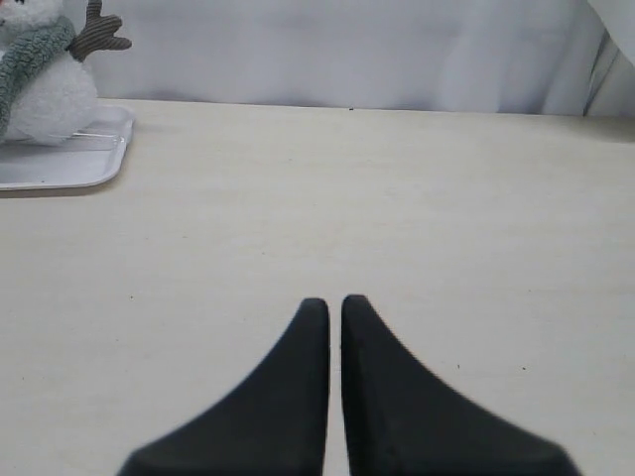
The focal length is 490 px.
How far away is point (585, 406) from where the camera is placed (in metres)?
0.328

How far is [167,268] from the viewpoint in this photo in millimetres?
404

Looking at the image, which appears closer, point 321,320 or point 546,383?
point 321,320

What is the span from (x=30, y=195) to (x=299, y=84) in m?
0.380

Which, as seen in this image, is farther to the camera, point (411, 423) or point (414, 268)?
point (414, 268)

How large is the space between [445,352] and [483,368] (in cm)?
2.7

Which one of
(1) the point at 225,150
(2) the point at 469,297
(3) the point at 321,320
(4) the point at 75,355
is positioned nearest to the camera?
(3) the point at 321,320

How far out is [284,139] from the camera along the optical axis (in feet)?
2.043

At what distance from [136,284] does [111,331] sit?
0.049m

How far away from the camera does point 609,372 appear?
13.92 inches

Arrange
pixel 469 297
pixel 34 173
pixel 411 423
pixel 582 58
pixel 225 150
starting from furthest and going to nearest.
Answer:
pixel 582 58 > pixel 225 150 > pixel 34 173 > pixel 469 297 > pixel 411 423

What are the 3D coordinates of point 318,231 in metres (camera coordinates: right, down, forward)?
(0.002, 0.013, 0.465)

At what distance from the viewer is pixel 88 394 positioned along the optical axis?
0.304 meters

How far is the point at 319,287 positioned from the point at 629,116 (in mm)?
655

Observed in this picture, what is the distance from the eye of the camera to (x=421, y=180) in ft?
1.847

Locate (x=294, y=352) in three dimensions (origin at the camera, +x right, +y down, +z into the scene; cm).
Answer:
(-0.4, 2.4, 8.7)

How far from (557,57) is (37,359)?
72.8 centimetres

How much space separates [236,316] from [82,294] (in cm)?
11.8

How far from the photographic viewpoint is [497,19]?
0.671m

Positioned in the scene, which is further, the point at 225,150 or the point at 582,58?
the point at 582,58

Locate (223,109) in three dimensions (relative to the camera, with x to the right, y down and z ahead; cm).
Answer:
(-13.0, -15.2, 68.4)

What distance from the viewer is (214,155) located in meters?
0.572

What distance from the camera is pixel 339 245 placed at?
44.9cm
